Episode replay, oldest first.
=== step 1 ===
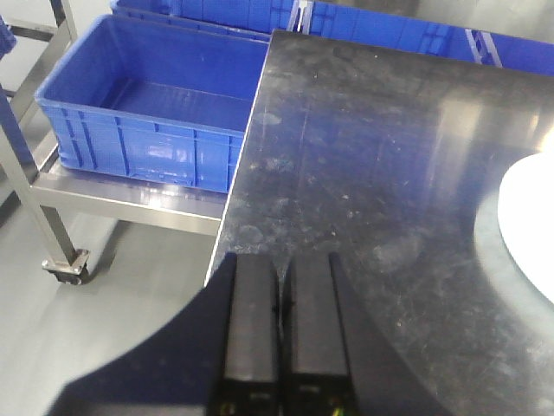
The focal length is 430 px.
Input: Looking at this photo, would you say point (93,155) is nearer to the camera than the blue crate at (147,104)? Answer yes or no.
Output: Yes
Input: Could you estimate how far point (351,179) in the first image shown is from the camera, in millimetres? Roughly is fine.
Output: 363
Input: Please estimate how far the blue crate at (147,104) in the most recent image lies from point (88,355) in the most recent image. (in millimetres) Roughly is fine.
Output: 606
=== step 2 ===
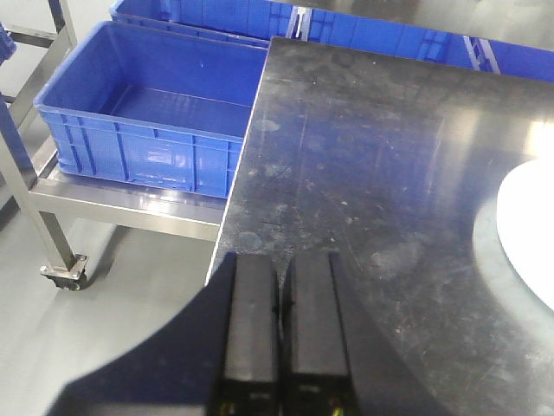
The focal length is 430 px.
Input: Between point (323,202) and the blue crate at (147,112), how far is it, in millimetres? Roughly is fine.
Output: 767
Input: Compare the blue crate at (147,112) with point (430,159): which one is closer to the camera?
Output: point (430,159)
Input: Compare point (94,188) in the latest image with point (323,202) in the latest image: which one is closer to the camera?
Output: point (323,202) in the latest image
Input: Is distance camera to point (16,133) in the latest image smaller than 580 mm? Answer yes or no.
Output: No
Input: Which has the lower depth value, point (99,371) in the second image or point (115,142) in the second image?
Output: point (99,371) in the second image
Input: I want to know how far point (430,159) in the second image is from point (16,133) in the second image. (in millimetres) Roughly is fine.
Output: 667
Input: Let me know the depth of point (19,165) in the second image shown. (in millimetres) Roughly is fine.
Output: 766
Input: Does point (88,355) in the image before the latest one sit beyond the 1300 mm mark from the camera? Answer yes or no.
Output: No
